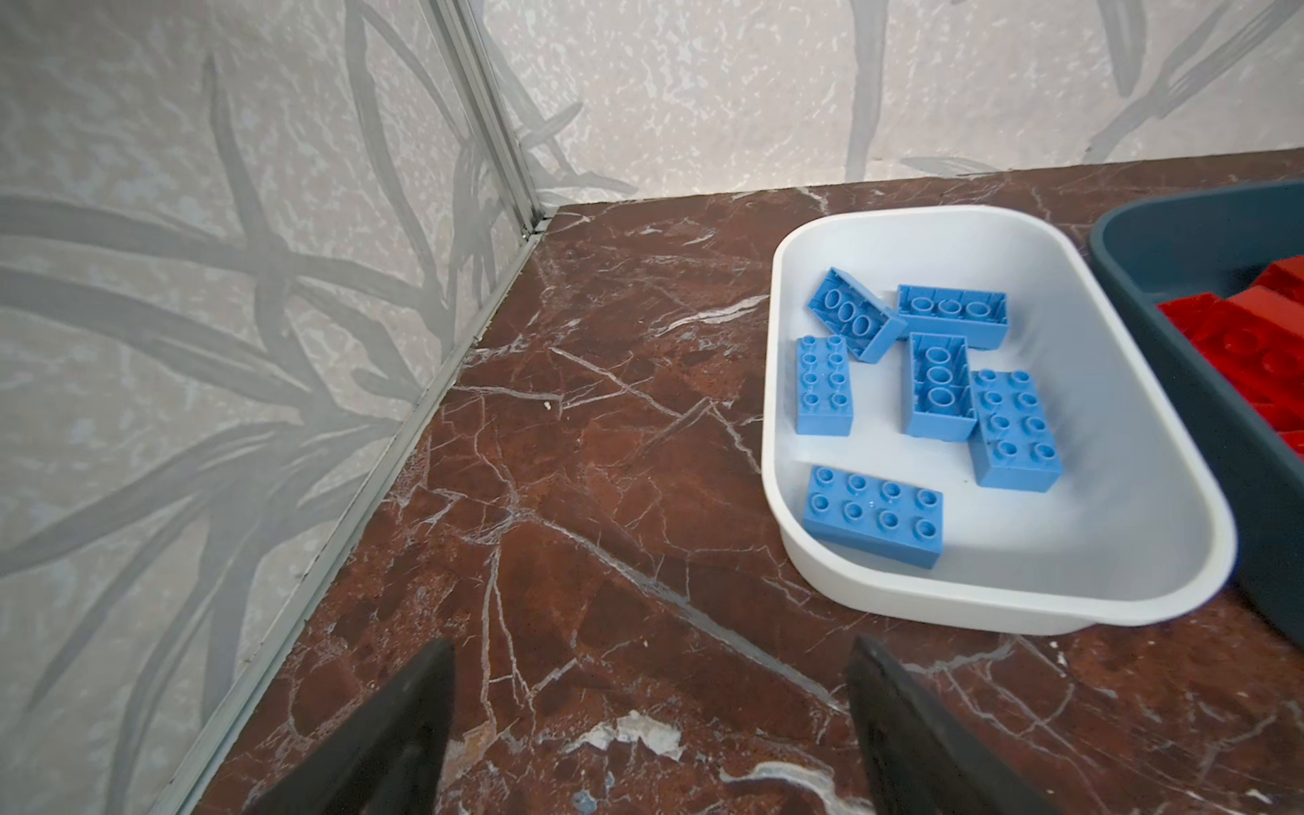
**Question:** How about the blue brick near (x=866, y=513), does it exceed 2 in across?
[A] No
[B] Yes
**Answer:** A

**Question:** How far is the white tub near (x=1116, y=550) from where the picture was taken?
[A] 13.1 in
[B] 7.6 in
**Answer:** B

